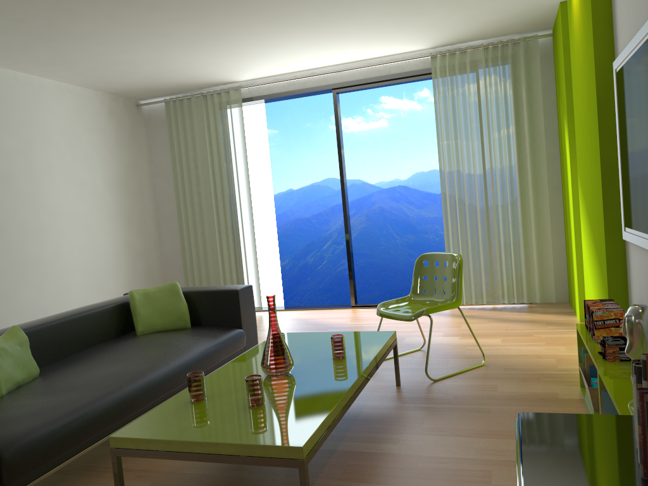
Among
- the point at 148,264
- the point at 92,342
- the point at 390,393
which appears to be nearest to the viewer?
the point at 390,393

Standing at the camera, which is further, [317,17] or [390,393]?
[317,17]

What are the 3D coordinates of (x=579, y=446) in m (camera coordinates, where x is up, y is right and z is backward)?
(-0.45, 0.57, -1.24)

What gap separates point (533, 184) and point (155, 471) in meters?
4.29

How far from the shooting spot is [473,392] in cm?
328

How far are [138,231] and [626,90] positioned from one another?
17.7ft

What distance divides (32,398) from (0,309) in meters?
2.49

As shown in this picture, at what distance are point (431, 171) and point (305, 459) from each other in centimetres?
1054

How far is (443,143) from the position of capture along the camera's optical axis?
5.67m

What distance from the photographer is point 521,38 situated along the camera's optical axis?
535 cm

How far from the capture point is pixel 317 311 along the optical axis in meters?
6.32

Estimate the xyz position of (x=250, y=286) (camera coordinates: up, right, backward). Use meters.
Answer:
(-0.33, -0.56, -4.28)

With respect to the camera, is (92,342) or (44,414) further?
(92,342)

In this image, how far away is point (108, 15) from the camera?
3.95m

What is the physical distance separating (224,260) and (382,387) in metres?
3.47

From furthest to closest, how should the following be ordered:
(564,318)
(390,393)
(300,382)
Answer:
(564,318)
(390,393)
(300,382)

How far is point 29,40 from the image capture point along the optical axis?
4.31 metres

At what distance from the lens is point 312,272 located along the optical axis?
491 inches

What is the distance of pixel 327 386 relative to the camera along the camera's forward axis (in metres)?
2.55

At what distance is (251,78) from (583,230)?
3.81 m

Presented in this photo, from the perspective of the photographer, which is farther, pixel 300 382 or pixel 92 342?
pixel 92 342

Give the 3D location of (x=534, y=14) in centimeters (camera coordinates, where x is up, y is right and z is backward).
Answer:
(196, 181, -482)

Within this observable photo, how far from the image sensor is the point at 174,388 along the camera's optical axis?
10.4 feet
